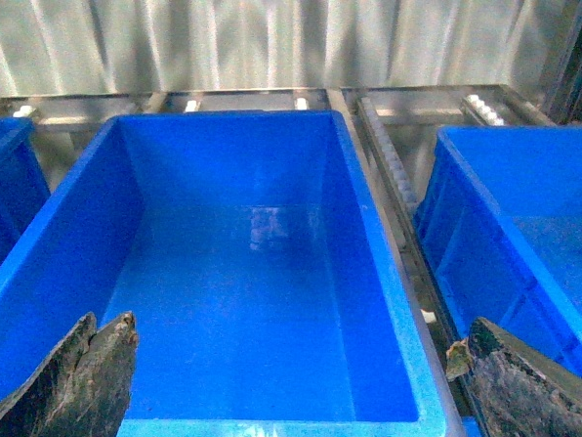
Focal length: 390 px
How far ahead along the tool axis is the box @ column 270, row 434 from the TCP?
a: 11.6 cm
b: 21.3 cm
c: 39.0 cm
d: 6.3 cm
d: 6.3 cm

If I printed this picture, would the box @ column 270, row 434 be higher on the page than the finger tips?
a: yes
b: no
b: no

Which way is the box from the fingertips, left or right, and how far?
Left: 0.8 cm.

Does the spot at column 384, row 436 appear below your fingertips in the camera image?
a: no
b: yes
b: yes

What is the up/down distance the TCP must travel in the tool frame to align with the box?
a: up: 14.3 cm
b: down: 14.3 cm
b: down: 14.3 cm

